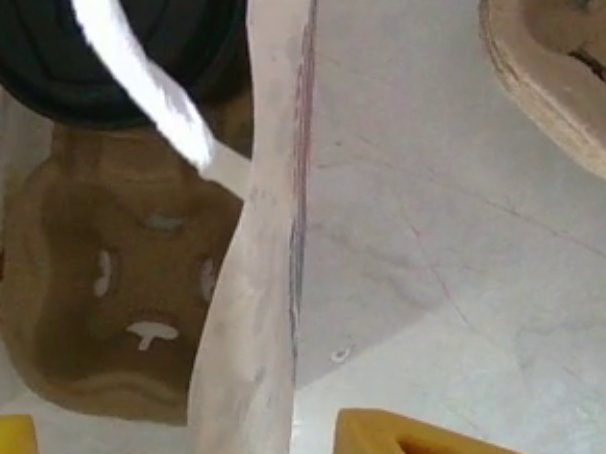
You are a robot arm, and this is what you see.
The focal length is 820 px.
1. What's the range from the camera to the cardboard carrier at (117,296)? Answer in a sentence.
The cardboard carrier at (117,296) has a depth from the camera of 334 millimeters.
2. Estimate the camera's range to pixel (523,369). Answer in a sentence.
As far as I can tell, pixel (523,369) is 354 millimeters from the camera.
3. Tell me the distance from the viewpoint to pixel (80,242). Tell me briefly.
The z-distance from the camera to pixel (80,242) is 327 millimeters.
